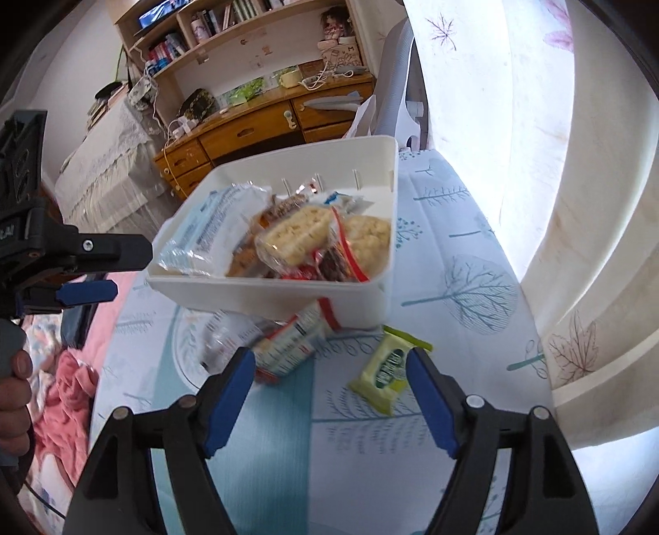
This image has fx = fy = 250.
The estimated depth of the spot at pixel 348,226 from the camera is 0.283 meters.
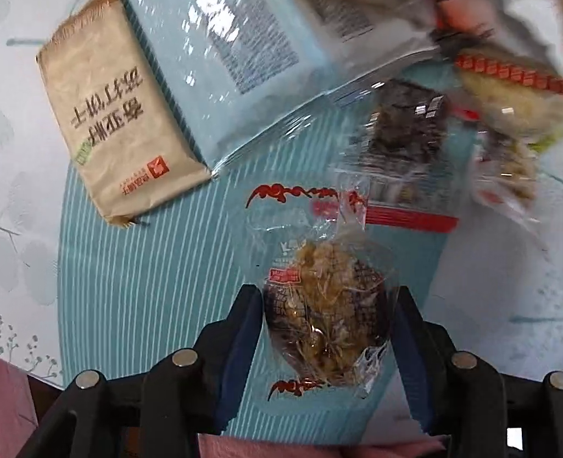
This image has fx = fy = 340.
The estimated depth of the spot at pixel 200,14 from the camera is 0.131 meters.
